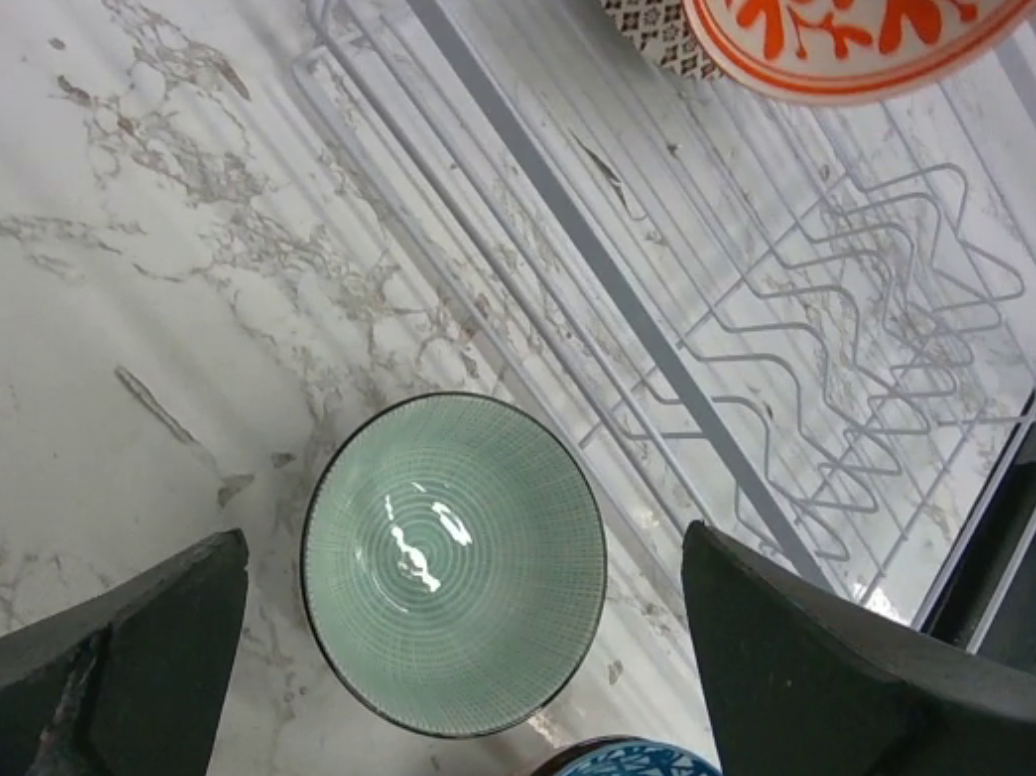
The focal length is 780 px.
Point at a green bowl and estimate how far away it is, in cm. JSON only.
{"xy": [455, 562], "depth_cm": 30.6}
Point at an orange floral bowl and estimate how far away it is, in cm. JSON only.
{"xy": [800, 36], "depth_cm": 26.4}
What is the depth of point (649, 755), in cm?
26.3
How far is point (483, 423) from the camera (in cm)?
27.7
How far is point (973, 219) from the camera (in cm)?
55.5
